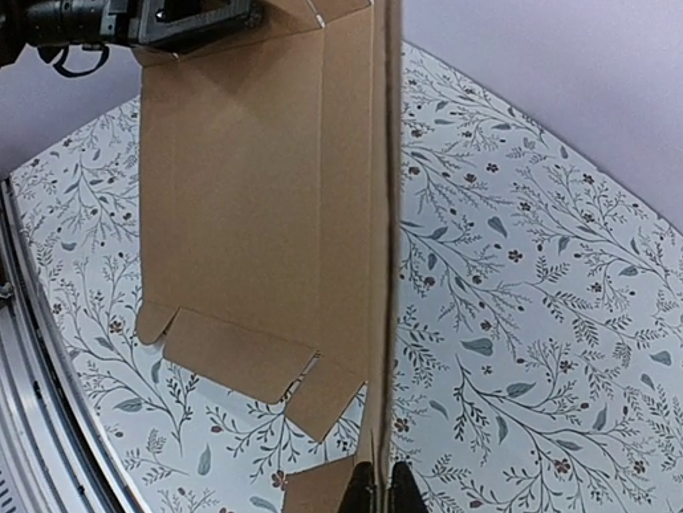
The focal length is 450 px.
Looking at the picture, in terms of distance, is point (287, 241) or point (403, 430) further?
point (403, 430)

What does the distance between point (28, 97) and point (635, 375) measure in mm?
945

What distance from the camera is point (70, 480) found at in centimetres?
36.0

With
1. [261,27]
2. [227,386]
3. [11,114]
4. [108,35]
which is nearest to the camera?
[108,35]

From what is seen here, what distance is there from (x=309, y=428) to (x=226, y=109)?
0.851 ft

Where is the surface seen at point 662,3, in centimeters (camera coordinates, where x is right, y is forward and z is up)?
(36.5, 37.0, 29.4)

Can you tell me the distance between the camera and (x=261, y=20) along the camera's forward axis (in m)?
0.306

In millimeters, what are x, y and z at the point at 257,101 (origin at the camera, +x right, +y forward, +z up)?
(-67, 339, 121)

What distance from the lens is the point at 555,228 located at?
0.521 m

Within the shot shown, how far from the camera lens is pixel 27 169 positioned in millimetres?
609

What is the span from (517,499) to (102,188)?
62.9 cm

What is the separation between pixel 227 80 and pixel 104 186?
0.337 m

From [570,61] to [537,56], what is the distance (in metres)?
0.055

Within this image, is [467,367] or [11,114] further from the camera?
[11,114]

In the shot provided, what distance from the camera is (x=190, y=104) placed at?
0.368 metres

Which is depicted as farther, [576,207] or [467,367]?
[576,207]

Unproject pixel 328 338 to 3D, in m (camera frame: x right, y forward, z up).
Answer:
(-0.011, 0.351, -0.064)

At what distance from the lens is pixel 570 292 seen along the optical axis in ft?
1.545

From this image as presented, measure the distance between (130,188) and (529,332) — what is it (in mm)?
533

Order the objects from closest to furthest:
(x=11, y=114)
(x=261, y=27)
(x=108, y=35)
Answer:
(x=108, y=35) < (x=261, y=27) < (x=11, y=114)

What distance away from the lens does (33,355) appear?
435mm

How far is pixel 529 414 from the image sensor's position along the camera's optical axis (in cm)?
39.8

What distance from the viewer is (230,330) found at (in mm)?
396
